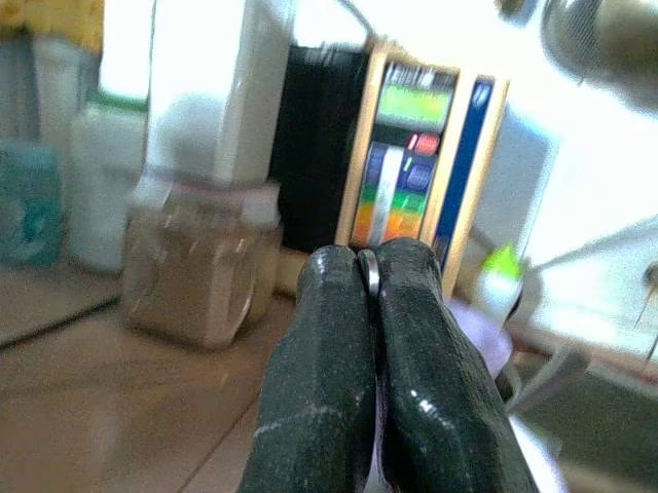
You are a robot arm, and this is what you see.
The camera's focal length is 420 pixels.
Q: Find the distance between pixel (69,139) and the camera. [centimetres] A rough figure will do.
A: 44 cm
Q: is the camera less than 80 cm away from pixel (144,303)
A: yes
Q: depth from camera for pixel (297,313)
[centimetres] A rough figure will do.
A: 8 cm
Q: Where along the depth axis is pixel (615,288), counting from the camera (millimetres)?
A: 530 mm
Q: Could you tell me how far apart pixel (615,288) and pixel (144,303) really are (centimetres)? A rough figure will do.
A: 55 cm
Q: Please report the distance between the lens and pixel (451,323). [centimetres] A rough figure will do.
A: 7 cm
